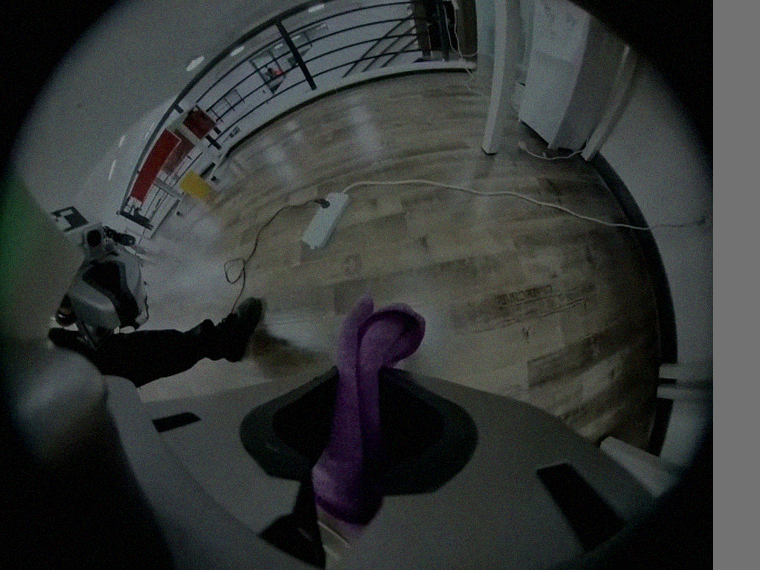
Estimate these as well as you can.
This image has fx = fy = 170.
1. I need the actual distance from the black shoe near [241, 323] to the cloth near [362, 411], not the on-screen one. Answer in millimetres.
623 mm.
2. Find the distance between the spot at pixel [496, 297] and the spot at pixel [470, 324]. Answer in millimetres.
102 mm.
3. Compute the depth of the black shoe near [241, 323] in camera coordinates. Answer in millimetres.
534 mm.
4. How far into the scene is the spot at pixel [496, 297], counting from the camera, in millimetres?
371 mm.
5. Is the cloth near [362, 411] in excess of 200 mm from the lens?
No.
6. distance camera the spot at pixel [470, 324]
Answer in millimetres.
376 mm.
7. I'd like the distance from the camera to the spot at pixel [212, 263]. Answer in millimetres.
799 mm.
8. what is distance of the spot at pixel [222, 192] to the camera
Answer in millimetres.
1077 mm.
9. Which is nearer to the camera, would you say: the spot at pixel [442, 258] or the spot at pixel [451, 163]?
The spot at pixel [442, 258].
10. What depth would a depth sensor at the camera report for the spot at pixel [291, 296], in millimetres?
557 mm.
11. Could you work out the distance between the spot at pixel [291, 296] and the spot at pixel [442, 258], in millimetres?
493 mm.
